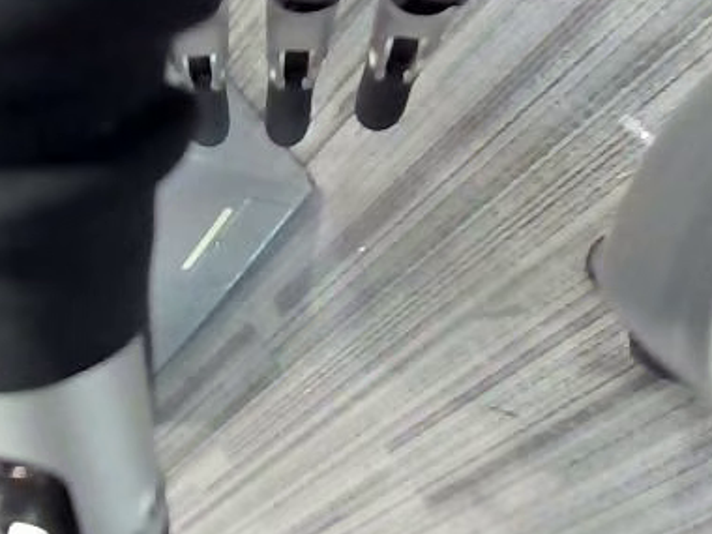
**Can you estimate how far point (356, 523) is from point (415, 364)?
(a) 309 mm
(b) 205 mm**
(b)

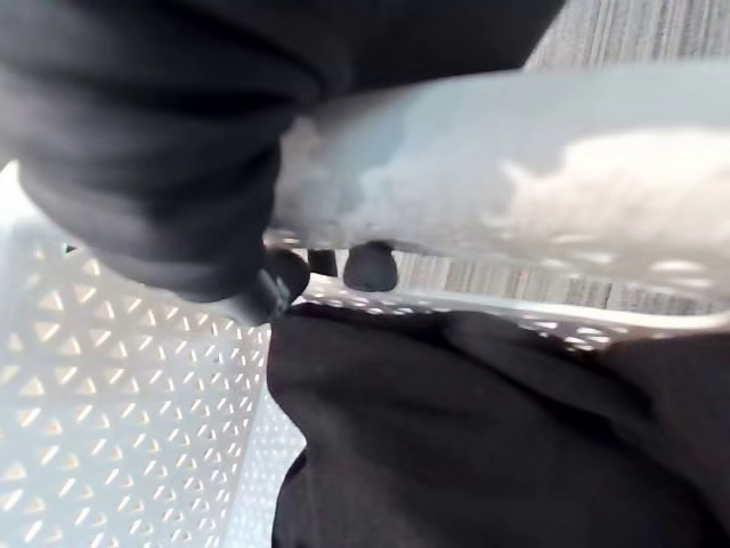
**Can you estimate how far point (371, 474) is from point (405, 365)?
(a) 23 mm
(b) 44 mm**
(b)

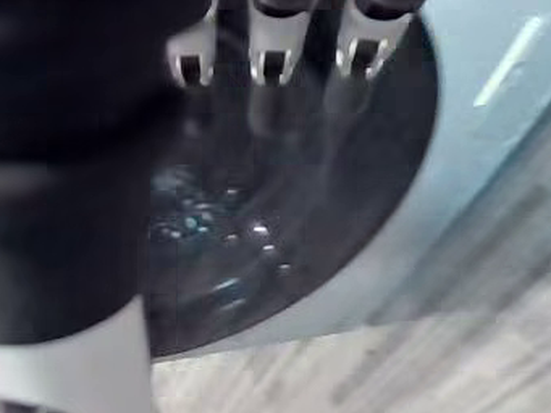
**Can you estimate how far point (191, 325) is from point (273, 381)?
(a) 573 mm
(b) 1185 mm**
(a)

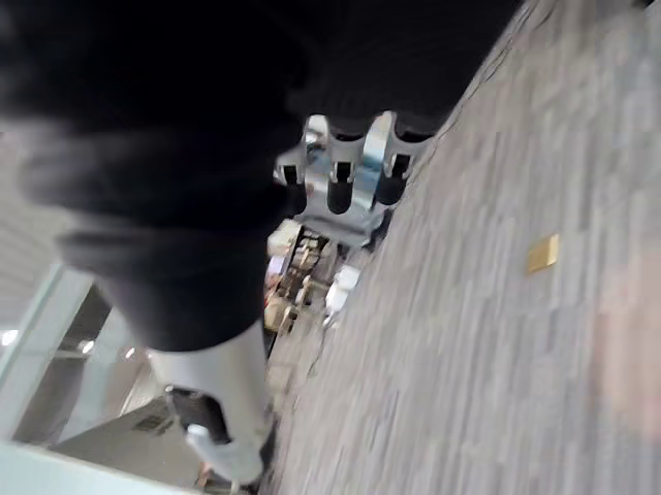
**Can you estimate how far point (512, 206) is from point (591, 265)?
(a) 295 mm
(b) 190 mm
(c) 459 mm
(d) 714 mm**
(c)

